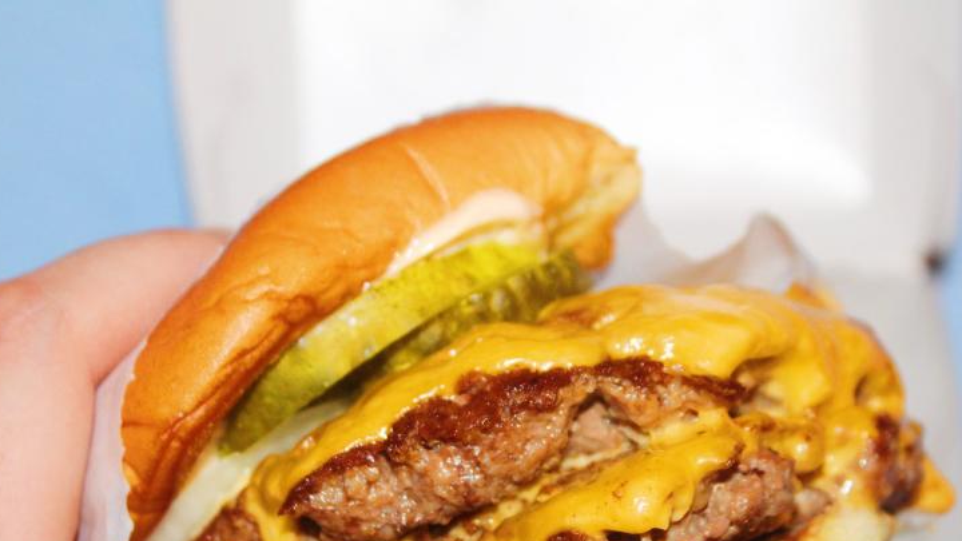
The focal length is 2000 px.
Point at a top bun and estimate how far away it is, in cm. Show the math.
Location: (346, 259)
Opposite edges: (122, 428), (571, 119)
Span in pixels = √((571 - 122)² + (428 - 119)²) = 545 px
Actual span ≈ 8.4 cm
Depth = focal length × actual span / span in pixels = 2000 × 8.4 / 545 = 30.8 cm
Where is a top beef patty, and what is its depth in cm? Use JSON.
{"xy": [449, 462], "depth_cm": 30.1}
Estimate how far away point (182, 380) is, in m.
0.30
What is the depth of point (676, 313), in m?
0.30
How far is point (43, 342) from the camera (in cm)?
31.3
